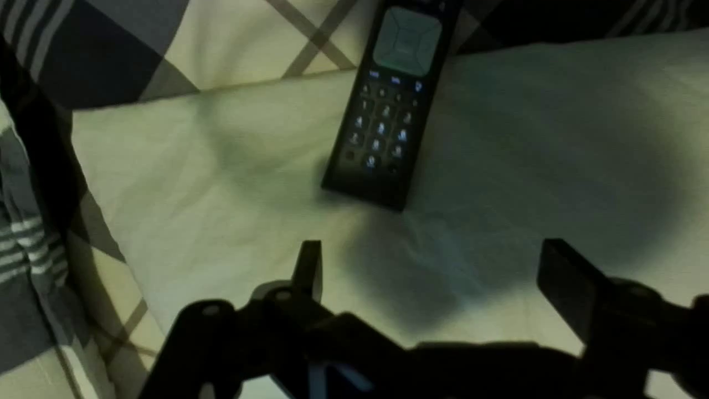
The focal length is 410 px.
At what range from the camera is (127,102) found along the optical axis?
11.21 inches

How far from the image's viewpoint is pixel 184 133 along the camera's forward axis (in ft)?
0.855

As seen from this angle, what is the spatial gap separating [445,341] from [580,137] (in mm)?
142

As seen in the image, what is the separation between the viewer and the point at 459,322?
24.7 centimetres

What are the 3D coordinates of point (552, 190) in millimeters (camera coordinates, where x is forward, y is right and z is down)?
(227, 109, -6)

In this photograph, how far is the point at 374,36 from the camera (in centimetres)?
23.3

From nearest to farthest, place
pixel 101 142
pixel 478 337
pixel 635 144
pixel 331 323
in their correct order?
pixel 331 323 < pixel 635 144 < pixel 478 337 < pixel 101 142

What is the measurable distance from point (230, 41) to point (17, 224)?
0.181 meters

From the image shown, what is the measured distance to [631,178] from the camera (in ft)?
0.724

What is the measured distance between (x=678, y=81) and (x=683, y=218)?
7.6 cm

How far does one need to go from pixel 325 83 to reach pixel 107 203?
17.3cm

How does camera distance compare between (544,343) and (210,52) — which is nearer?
(544,343)

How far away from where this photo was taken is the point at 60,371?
0.961ft

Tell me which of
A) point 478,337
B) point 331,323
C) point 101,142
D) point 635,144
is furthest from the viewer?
point 101,142

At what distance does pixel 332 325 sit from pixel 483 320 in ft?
0.576

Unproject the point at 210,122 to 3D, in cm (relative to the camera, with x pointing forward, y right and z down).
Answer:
(25.8, -9.3, -5.1)

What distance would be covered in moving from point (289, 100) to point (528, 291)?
0.182m

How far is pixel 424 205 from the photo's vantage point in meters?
0.239

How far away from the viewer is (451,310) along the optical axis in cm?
24.6

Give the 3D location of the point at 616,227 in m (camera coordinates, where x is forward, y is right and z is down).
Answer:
(0.224, 0.143, 0.014)

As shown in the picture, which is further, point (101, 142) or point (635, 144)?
point (101, 142)

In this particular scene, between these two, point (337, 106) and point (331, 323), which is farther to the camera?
point (337, 106)

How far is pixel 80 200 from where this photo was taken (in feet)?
0.996
